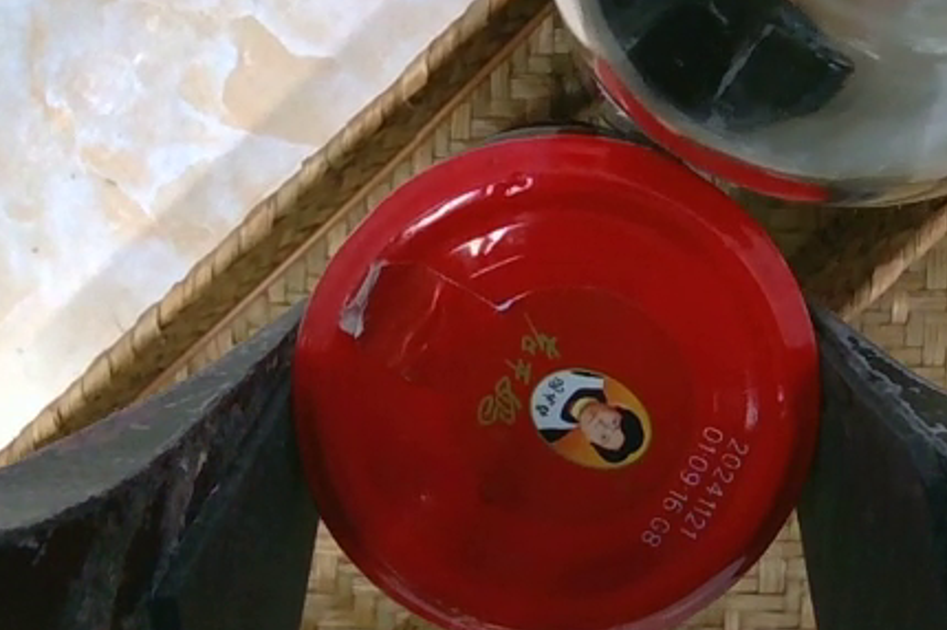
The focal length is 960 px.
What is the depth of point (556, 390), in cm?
11.5
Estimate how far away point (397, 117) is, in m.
0.21
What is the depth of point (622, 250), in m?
0.12
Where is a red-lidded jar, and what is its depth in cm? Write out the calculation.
Pixel: (553, 375)
Edges: (296, 389), (815, 389)
Apparent span = 815 - 296 = 519 px
Physical span ≈ 6.3 cm
Distance from the camera = focal length * physical span / apparent span = 960 * 6.3 / 519 = 11.7 cm
